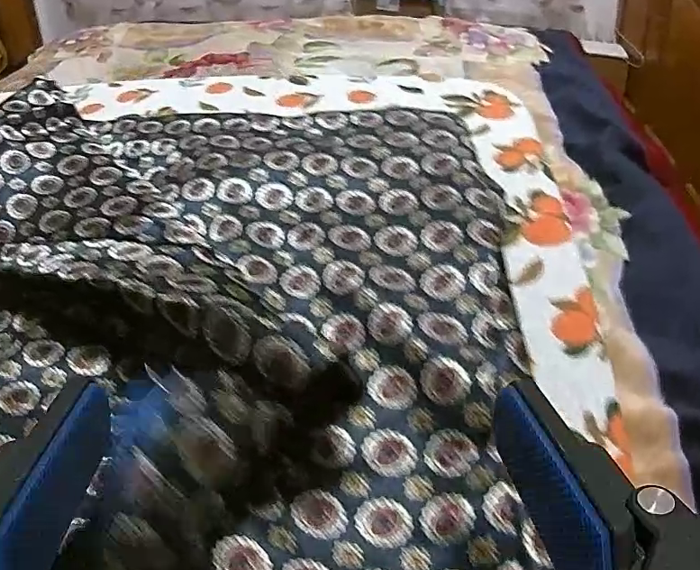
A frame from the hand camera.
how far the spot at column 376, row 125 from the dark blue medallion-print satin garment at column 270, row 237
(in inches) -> approximately 4.9 inches
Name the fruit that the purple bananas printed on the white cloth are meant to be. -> The fruit-like prints on the white cloth are round and orange, not purple bananas.
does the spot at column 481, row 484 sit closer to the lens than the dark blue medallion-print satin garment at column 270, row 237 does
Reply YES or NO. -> YES
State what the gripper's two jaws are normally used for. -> They are used for grasping and holding objects.
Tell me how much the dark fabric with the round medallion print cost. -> I can't tell what the fabric cost from a photo.
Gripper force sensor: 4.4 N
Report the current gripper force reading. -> 4.4 N
